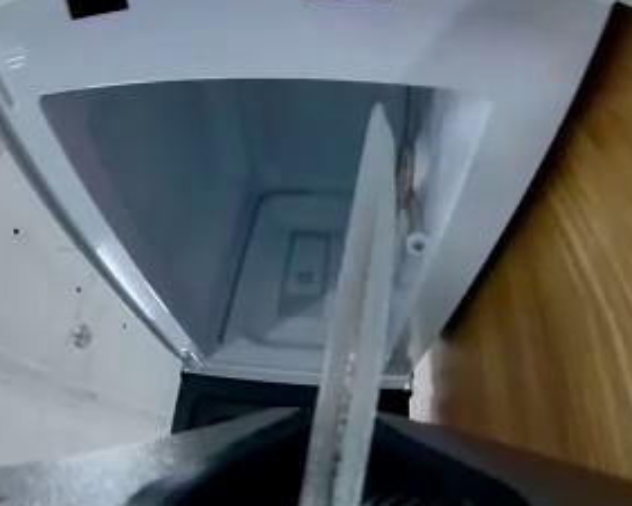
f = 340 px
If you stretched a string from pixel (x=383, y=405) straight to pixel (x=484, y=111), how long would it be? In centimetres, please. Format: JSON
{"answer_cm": 29.8}
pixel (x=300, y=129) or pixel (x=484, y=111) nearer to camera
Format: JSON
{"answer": "pixel (x=484, y=111)"}
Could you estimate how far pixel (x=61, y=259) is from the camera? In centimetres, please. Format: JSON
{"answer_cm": 282.3}
